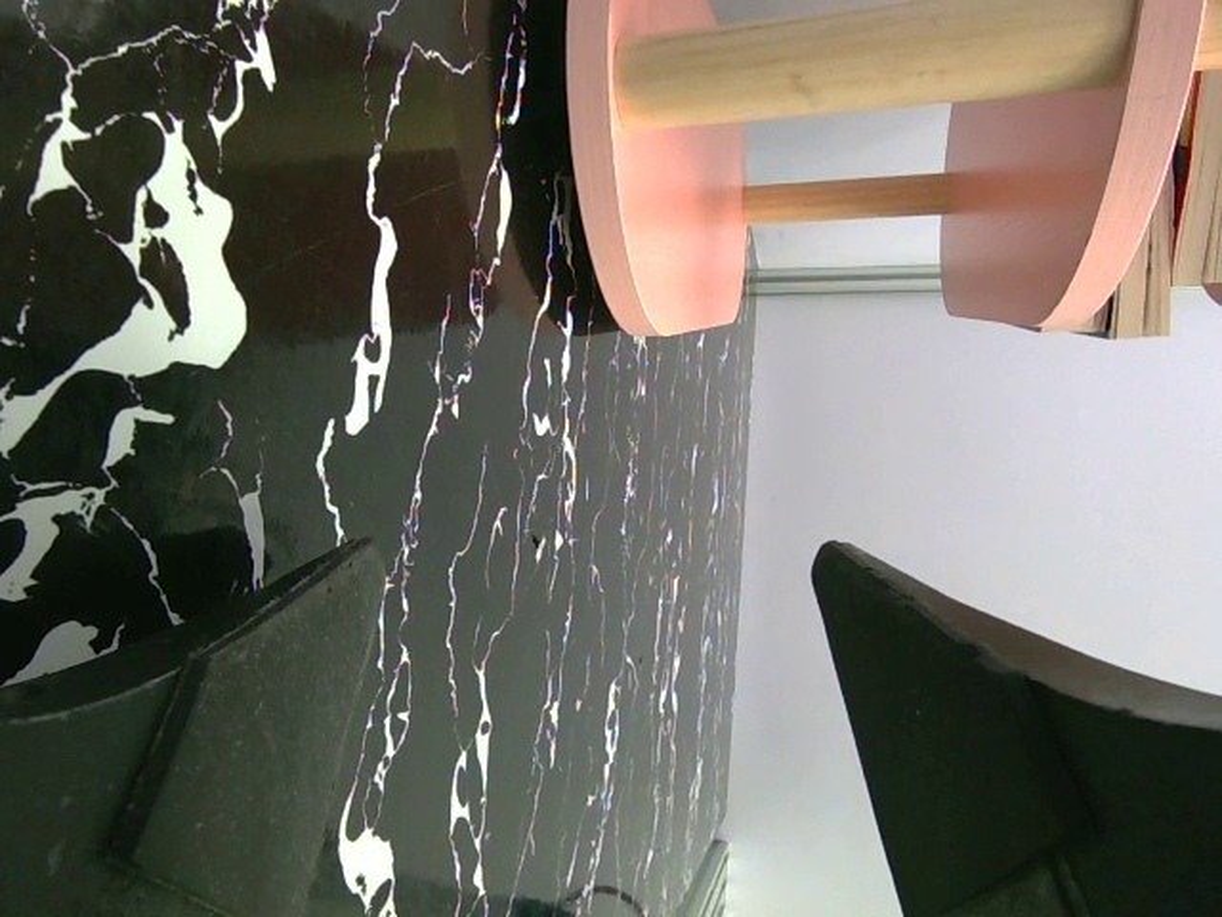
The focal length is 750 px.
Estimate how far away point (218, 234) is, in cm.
12.8
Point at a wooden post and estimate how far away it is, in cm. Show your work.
Location: (923, 52)
Edges: (617, 80), (1130, 34)
Size in pixels = √((1130 − 617)² + (80 − 34)²) = 515 px
Physical size ≈ 14.9 cm
Depth = focal length × physical size ÷ size in pixels = 750 × 14.9 ÷ 515 = 21.7 cm
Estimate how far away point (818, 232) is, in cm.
90.4
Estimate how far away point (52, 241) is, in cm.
10.1
